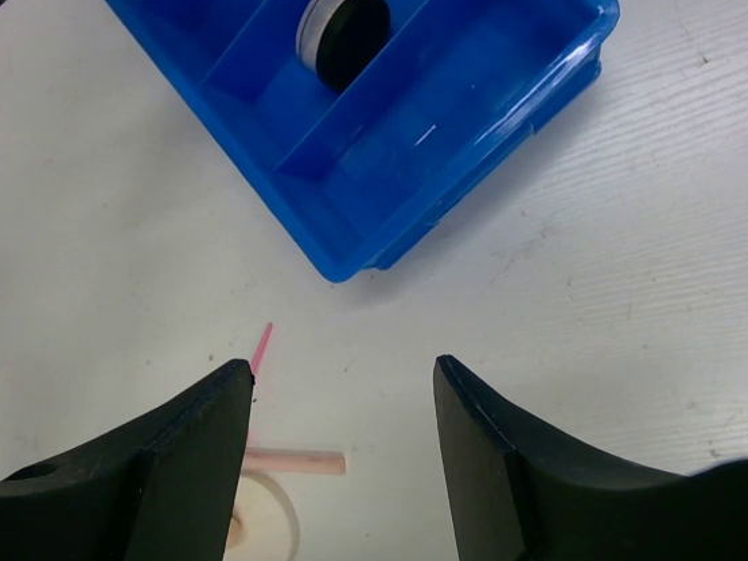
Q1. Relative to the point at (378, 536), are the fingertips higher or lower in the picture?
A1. higher

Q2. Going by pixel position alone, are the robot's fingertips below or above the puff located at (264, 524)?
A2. above

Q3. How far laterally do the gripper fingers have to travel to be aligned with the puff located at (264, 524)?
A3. 7.2 centimeters left

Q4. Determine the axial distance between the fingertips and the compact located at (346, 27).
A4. 24.3 centimeters

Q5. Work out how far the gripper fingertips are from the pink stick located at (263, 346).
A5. 28.4 centimeters

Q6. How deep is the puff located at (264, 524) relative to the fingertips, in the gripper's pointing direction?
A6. 5.4 centimeters

